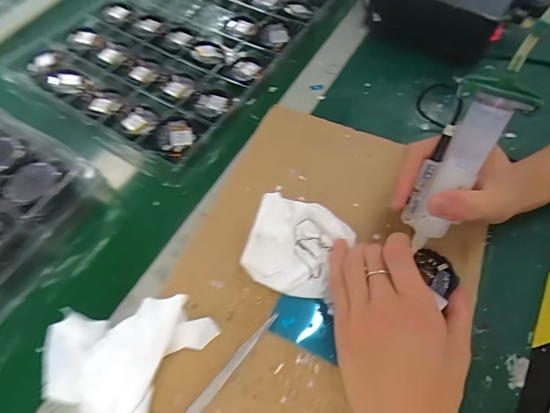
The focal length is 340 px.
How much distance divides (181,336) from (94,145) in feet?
0.82

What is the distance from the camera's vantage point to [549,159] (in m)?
0.34

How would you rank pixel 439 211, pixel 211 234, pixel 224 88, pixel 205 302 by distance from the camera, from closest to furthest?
1. pixel 439 211
2. pixel 205 302
3. pixel 211 234
4. pixel 224 88

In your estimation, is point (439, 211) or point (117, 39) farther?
point (117, 39)

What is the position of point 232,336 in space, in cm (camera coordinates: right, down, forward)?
(-3.6, 10.8, 28.1)

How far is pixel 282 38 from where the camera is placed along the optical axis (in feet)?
1.53

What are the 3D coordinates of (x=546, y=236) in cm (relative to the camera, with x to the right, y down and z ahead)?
(26.3, 2.9, 33.9)

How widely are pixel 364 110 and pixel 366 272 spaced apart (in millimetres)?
239

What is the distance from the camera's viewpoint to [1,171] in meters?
0.33

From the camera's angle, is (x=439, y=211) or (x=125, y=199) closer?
(x=439, y=211)

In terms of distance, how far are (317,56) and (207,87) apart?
14.5 cm

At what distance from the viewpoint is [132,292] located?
30.4 cm

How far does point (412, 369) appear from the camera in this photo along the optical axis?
9.46 inches

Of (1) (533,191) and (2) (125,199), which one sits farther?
(2) (125,199)

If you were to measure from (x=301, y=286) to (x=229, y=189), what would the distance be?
123 mm

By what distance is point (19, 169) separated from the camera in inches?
12.89

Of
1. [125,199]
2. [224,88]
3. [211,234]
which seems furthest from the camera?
[224,88]

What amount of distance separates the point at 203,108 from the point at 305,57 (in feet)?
0.52

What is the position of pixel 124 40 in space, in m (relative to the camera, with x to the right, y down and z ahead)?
(-0.208, -0.228, 0.474)

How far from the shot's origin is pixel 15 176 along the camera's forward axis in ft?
1.06

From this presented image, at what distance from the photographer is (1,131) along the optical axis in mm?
362

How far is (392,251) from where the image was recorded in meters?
0.26

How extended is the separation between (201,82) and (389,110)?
0.24 m
